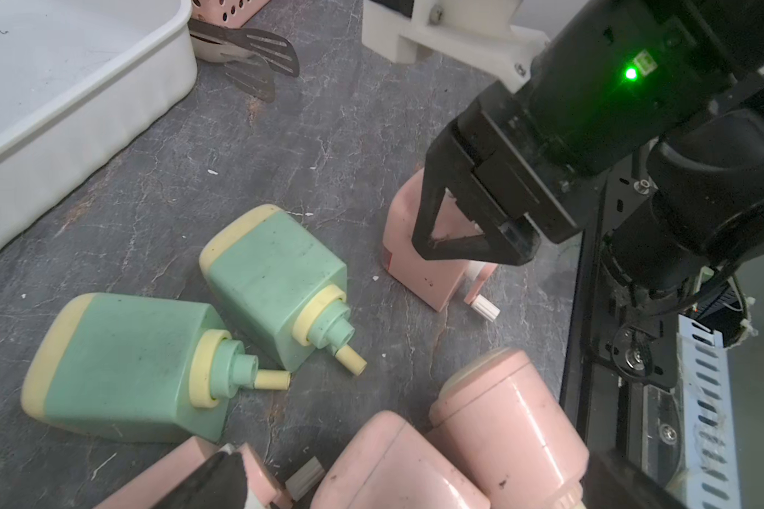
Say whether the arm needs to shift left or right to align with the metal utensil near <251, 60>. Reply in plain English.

The answer is left.

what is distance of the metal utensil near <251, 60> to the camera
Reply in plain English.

That's 35.2 cm.

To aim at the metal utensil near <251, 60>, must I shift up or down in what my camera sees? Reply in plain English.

I'd say up.

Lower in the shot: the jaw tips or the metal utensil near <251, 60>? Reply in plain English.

The jaw tips are lower in the shot.

